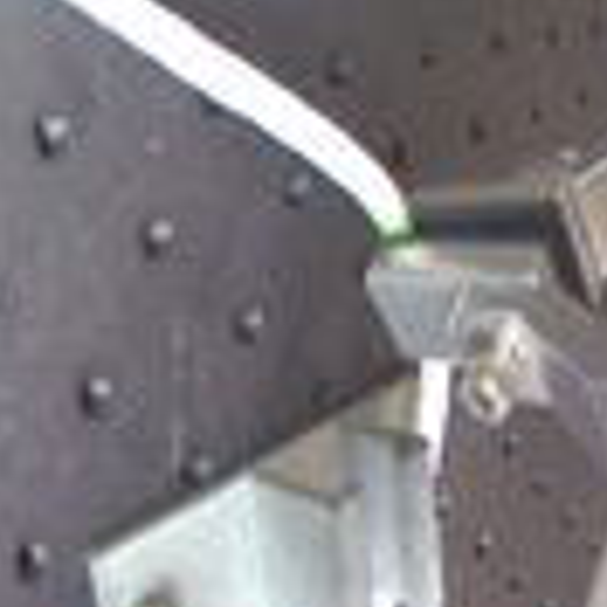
Depth to the point at <506, 79>, please. In mm, please. Answer in JSON. Answer: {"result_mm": 206}
How much is the distance from the point at <44, 506> to the point at <72, 44>, in mm? Answer in JSON. Answer: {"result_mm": 60}
Say whether the point at <451, 431> is located less than 100 millimetres from the camera that shot this. Answer in JSON. Answer: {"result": false}
Measure how far the point at <369, 10> and the point at <417, 65> are from each other. In mm, please. Answer in JSON. Answer: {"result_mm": 19}
farther from camera: the point at <348, 272> or the point at <72, 44>? Answer in JSON. Answer: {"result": "point at <348, 272>"}
Straight-line distance, the point at <506, 79> to the point at <348, 272>, in mm? Answer in JSON. Answer: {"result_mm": 80}
